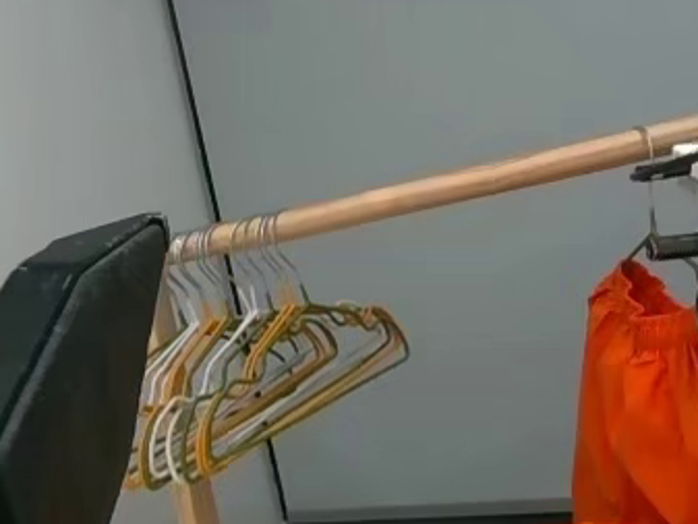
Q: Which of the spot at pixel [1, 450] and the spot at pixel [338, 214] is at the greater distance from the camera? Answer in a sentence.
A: Seen from the camera, of the spot at pixel [1, 450] and the spot at pixel [338, 214] the further one is the spot at pixel [338, 214].
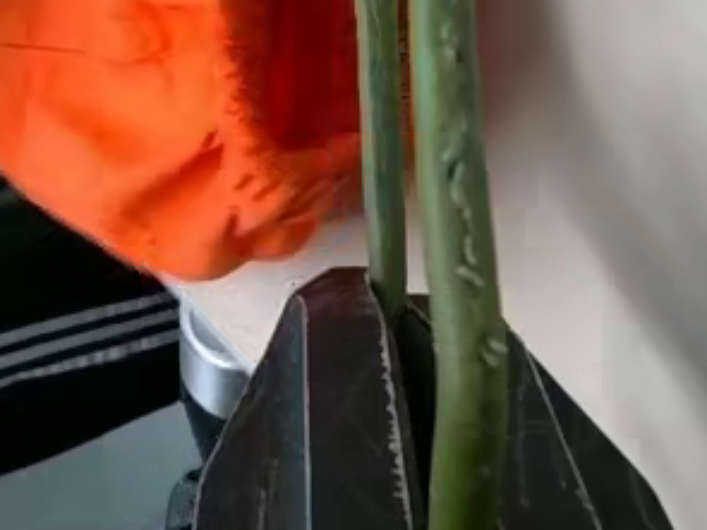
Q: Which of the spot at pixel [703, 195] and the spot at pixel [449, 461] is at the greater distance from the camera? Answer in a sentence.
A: Seen from the camera, of the spot at pixel [703, 195] and the spot at pixel [449, 461] the further one is the spot at pixel [703, 195].
